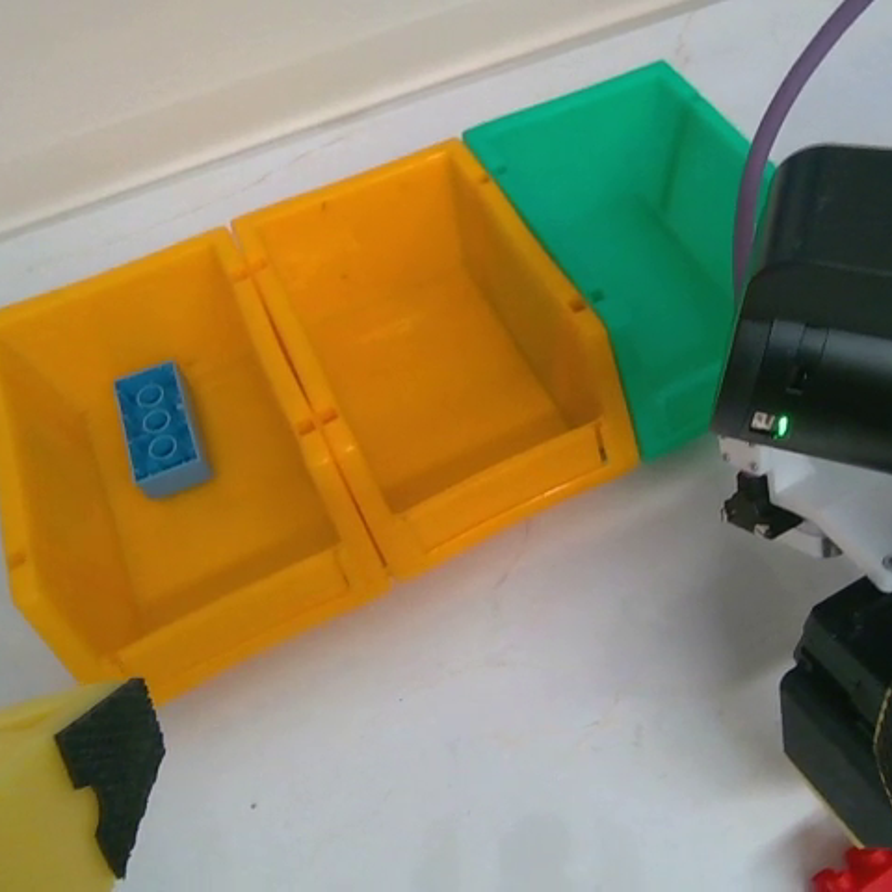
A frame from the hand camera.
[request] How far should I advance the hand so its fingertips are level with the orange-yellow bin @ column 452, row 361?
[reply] 298mm
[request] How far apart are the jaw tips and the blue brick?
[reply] 293mm
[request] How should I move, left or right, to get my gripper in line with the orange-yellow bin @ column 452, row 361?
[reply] left
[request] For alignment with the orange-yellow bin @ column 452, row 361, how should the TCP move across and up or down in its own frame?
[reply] 29mm to the left / 56mm down
